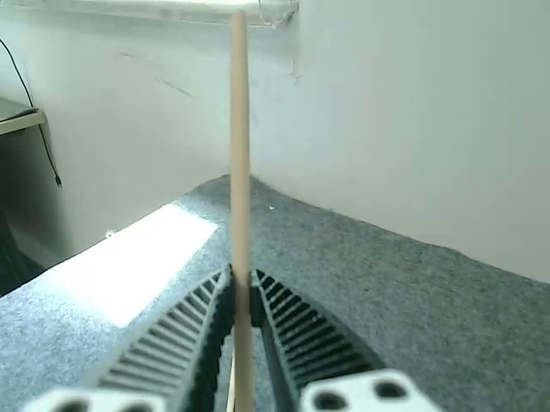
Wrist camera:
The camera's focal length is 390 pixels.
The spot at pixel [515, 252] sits 43.3 centimetres from the camera.
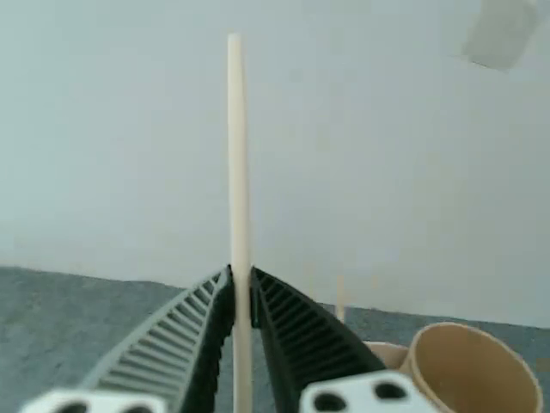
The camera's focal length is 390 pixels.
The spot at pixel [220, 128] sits 38.5 centimetres from the camera.
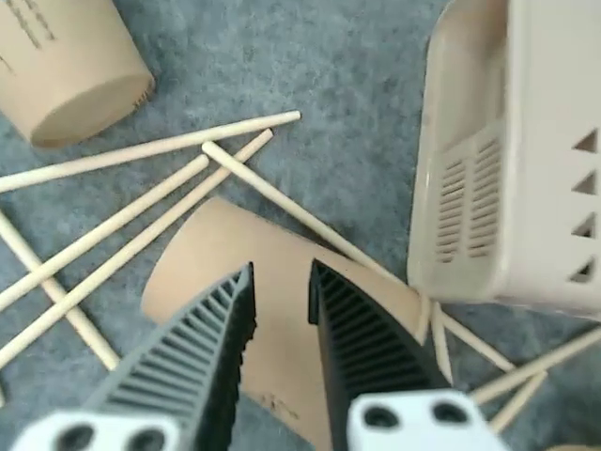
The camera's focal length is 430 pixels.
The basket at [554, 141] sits 14.3 centimetres from the camera.
